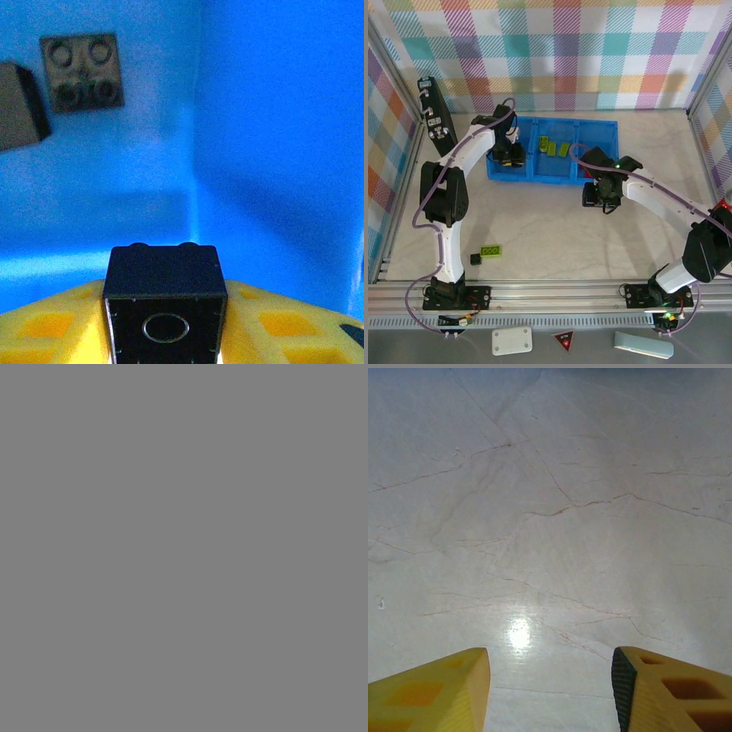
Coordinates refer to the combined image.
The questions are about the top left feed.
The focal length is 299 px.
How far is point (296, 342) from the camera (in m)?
0.058
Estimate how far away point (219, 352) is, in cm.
8.4
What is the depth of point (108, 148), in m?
0.156
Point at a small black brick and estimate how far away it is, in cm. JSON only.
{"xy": [164, 273], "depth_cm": 8.0}
